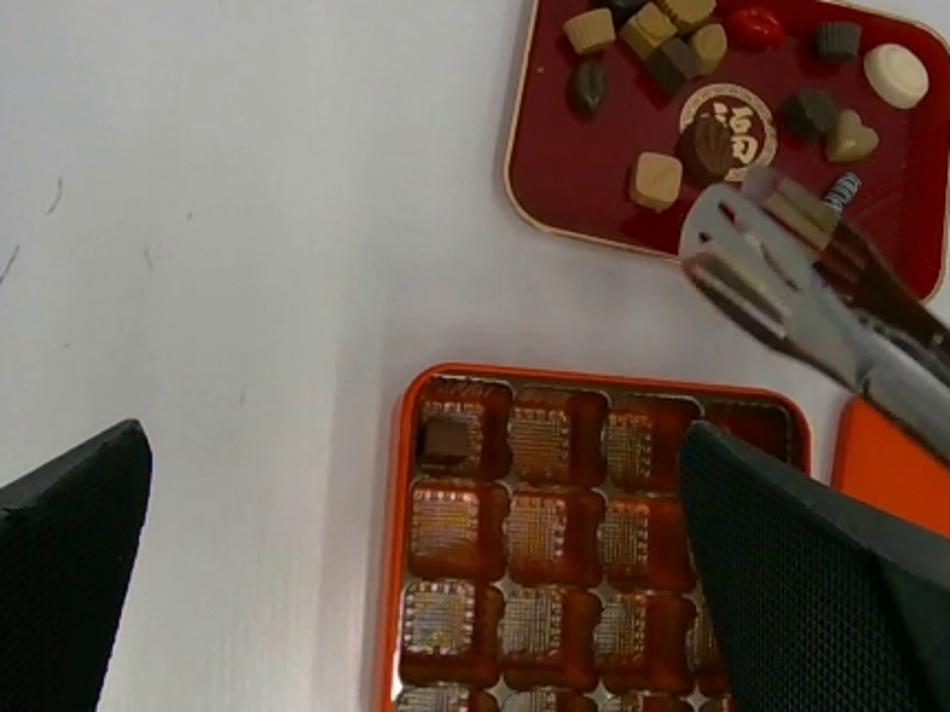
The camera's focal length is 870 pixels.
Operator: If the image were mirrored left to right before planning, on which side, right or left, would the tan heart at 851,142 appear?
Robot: Left.
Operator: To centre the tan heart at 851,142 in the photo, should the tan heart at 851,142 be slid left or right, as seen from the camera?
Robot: Left.
